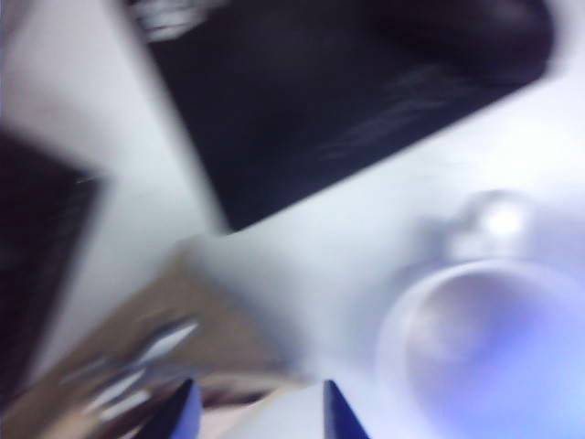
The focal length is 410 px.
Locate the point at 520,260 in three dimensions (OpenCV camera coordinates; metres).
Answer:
(0.139, 0.025, 0.263)

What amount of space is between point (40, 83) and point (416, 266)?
1.034ft

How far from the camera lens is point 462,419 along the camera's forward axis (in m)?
0.27

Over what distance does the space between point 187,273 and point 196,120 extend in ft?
0.37

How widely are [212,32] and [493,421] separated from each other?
323mm

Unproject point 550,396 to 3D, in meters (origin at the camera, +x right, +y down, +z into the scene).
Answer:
(0.156, 0.109, 0.258)

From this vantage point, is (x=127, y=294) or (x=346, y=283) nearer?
(x=346, y=283)

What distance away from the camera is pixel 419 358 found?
27.3 centimetres

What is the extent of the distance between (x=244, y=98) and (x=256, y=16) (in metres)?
0.06

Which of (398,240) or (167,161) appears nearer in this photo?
(398,240)

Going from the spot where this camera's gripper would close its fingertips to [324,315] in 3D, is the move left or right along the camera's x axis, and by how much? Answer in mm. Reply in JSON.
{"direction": "right", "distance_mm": 26}

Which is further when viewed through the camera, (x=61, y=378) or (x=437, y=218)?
(x=61, y=378)

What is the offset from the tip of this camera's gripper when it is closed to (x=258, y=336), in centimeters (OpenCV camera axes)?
(-2.0, 4.4, 19.8)

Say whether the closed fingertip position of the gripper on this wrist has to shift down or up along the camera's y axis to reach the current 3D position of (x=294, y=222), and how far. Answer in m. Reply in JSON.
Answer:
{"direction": "up", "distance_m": 0.036}

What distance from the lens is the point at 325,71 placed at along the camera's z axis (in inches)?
11.21

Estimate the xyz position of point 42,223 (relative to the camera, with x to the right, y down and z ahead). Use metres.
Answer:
(-0.173, 0.002, 0.280)

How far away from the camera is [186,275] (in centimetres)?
30.3

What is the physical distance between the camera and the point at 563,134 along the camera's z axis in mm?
260

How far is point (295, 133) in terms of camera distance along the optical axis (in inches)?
11.36

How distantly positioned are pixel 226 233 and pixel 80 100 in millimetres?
154

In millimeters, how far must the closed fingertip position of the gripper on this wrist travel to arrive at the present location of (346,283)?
192

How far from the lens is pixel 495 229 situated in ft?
0.87

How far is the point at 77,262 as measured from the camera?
1.048 ft

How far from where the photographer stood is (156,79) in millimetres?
307

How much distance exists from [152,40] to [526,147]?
0.887ft
